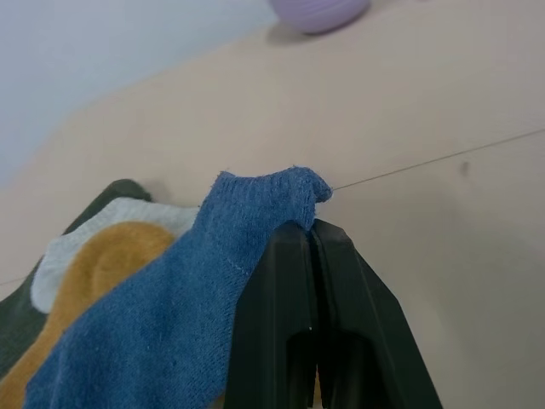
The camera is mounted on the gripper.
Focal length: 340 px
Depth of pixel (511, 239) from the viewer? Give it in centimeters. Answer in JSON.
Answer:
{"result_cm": 12.2}
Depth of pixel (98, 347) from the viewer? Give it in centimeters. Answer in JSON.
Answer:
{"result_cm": 12.0}
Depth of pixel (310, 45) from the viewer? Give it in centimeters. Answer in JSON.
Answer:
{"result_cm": 32.2}
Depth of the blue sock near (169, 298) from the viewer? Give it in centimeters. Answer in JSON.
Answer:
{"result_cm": 12.2}
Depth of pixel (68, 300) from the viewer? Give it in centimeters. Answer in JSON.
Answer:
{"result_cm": 15.5}
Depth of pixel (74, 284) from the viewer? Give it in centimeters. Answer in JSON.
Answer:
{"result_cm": 16.0}
